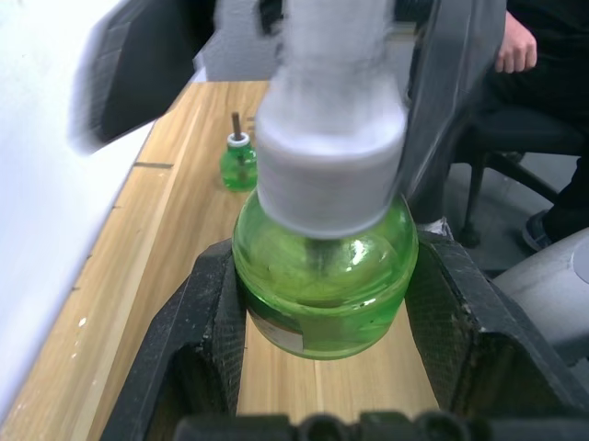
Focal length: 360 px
Q: Give me the depth of the surface at (257,378).
A: roughly 24.2 cm
Q: Now determine: the surface at (179,150) or the surface at (236,273), which is farther from the camera?
A: the surface at (179,150)
Q: Can you tell how far the surface at (109,113) is from the camera?
A: roughly 7.4 cm
Q: how far away is the surface at (275,314) from the camera in this shot
A: roughly 7.4 cm
